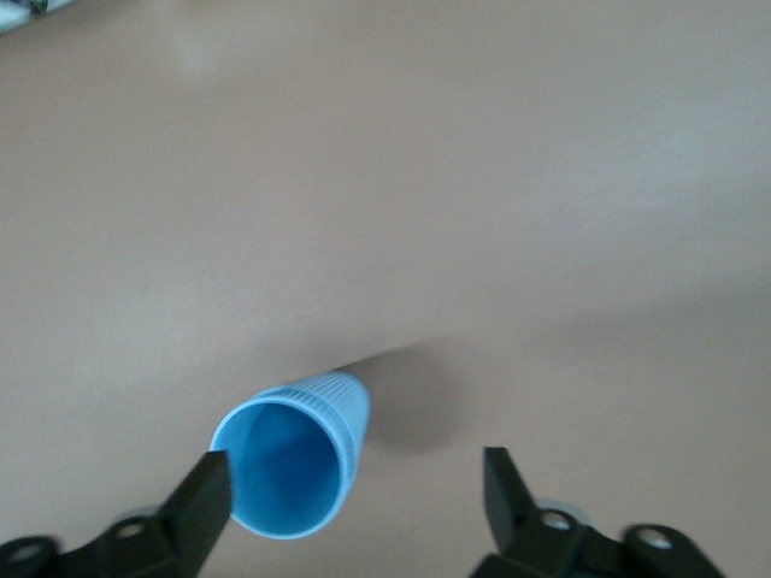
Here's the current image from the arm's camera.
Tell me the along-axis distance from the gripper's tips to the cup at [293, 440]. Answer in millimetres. About 172 mm.
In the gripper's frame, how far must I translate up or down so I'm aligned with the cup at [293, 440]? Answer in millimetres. 70 mm down.
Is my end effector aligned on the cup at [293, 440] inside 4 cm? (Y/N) N
